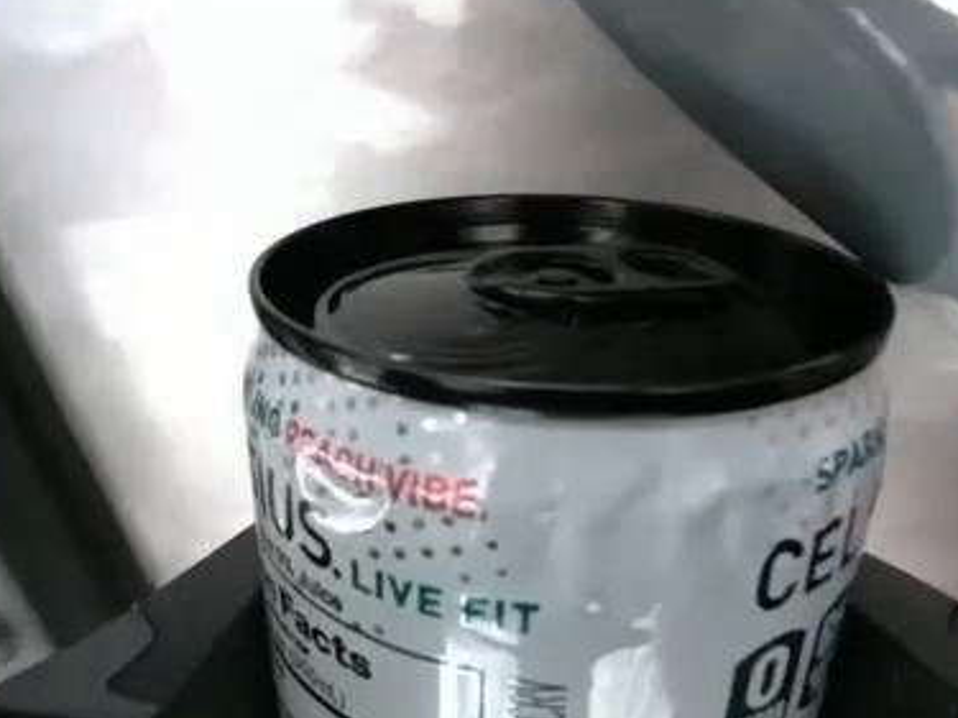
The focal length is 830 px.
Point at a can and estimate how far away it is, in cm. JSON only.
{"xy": [565, 399], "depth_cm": 5.5}
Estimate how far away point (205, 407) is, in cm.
12.7
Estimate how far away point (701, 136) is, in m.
0.101
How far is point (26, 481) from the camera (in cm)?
11.9
